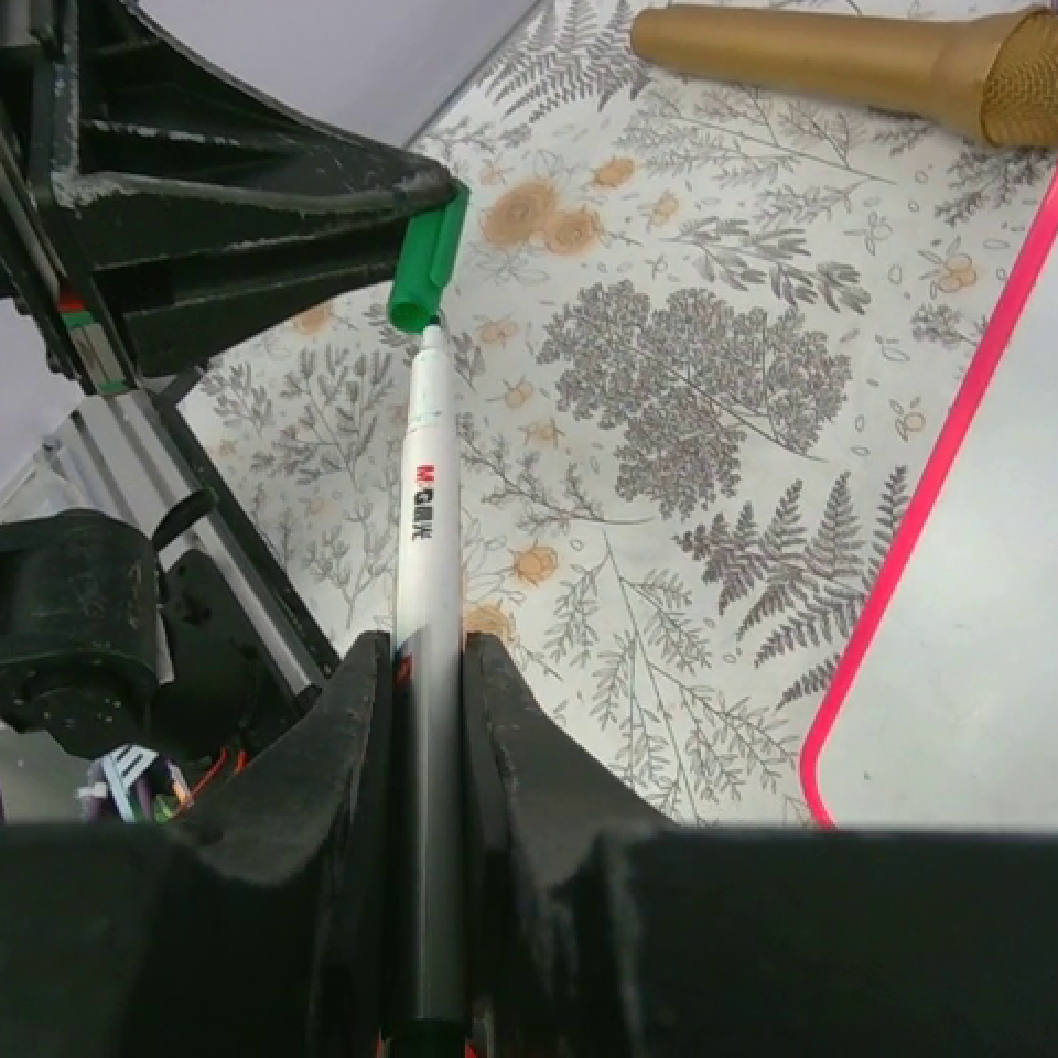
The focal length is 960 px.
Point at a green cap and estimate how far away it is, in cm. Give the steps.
Location: (426, 261)
Endpoints: (406, 333), (440, 208)
Span in the image = √((440 - 406)² + (333 - 208)²) = 130 px
Real span ≈ 3.0 cm
Distance = focal length · real span / span in the image = 960 · 3.0 / 130 = 22.2 cm
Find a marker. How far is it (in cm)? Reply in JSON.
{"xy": [426, 552], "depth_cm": 14.4}
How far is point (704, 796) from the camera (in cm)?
34.4
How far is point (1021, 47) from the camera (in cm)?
34.7
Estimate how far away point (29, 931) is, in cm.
3.2
